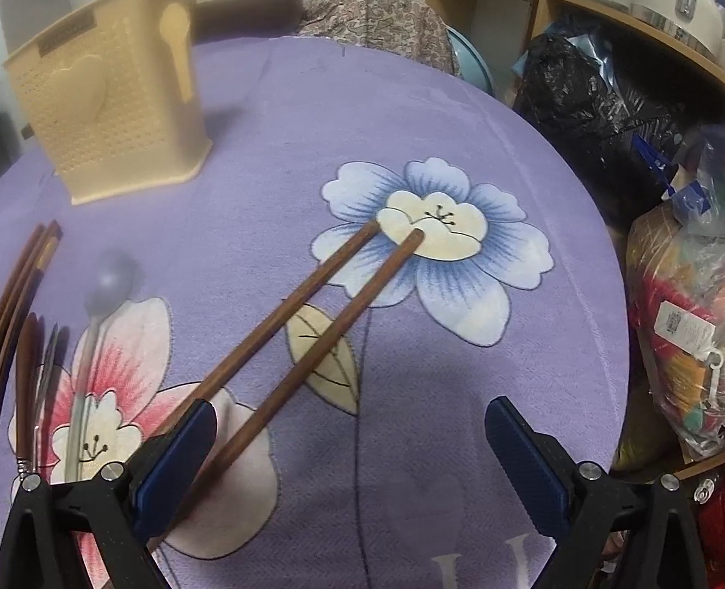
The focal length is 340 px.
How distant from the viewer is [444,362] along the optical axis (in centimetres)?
14.0

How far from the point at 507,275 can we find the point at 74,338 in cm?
24.3

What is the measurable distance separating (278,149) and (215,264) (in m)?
0.115

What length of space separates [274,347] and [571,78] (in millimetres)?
615

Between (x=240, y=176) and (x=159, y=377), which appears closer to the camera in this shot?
(x=159, y=377)

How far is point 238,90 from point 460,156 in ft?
0.870

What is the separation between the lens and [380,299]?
0.516ft

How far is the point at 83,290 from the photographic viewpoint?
0.500ft

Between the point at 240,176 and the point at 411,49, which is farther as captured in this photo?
the point at 411,49

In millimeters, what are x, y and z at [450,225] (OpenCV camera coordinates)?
(52, -41, 189)

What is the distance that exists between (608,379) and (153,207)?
297 millimetres

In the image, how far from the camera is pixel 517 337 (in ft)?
0.485

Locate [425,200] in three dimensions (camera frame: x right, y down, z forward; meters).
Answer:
(0.040, -0.059, 0.201)

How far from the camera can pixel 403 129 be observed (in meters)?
0.253

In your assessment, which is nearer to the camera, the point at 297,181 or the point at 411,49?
the point at 297,181

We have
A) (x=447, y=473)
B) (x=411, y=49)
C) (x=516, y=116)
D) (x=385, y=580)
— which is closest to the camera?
(x=385, y=580)

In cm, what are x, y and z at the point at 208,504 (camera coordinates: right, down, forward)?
(-5.8, 8.0, 9.9)

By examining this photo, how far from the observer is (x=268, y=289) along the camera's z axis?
0.519 feet

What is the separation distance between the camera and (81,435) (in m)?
0.105

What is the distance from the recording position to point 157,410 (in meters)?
0.119

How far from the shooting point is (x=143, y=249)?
0.172 metres

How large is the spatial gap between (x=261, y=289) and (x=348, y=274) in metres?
0.043

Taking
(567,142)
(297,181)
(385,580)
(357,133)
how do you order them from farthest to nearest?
(567,142) > (357,133) > (297,181) > (385,580)
